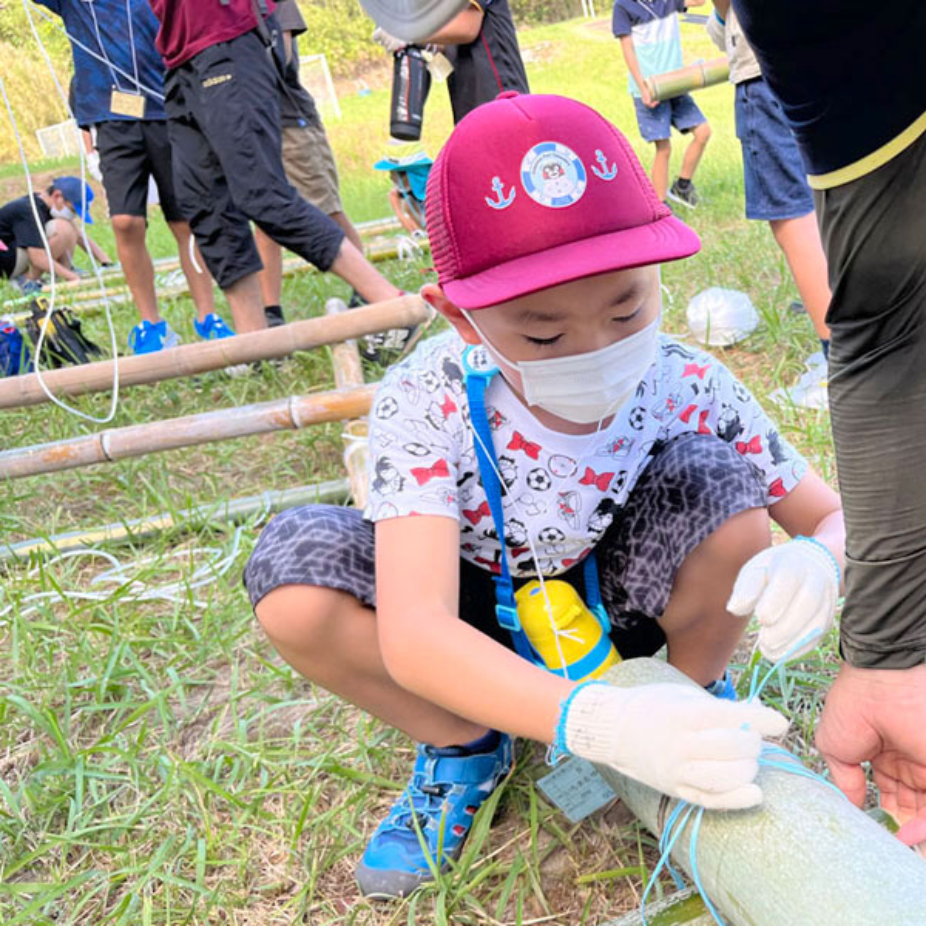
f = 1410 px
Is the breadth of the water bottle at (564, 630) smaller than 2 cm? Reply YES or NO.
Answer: NO
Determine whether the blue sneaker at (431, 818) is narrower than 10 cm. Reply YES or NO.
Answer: YES
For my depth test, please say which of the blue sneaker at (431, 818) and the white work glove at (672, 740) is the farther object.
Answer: blue sneaker
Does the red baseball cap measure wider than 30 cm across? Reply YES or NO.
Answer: NO
